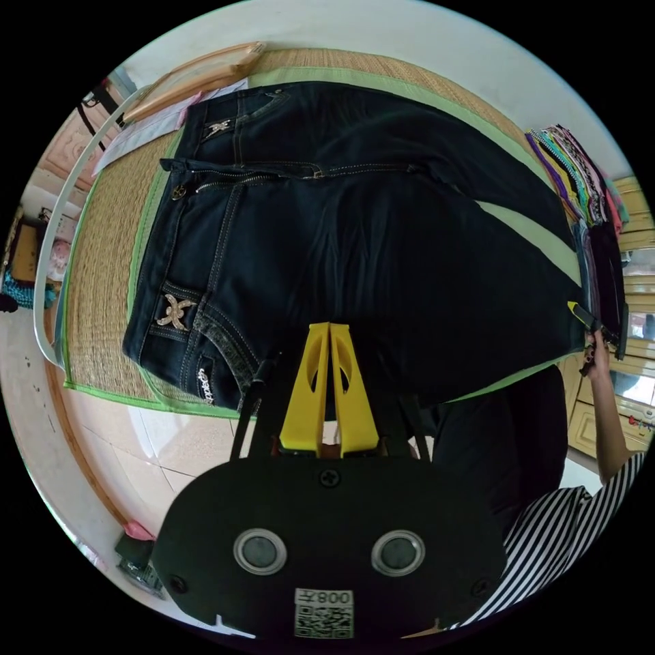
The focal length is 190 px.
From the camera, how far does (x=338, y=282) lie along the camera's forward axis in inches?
6.31

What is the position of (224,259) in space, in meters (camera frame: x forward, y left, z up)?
(0.151, 0.097, 0.068)

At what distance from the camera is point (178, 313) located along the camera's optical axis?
0.145m

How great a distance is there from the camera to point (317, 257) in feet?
0.518

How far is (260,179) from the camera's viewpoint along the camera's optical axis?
0.145 m

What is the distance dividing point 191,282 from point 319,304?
0.126 meters

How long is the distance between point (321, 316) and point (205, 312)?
4.09 inches

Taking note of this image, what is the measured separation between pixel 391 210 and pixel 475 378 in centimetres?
18.9

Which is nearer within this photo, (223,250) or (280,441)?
(280,441)

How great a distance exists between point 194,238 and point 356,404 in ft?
0.663

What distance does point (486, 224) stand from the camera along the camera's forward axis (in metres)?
0.165

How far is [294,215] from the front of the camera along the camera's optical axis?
0.153 m

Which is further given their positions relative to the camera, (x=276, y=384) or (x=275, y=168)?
(x=275, y=168)

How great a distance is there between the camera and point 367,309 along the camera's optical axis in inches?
6.34

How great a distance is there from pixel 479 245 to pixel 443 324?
0.366 ft

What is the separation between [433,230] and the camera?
0.160m

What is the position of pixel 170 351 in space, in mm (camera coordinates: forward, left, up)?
(143, 153, -16)

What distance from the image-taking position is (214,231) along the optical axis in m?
0.147

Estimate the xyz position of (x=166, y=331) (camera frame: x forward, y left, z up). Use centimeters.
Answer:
(14.1, 15.6, 0.2)

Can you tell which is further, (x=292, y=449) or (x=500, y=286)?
(x=500, y=286)

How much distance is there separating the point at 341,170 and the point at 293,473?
0.228m
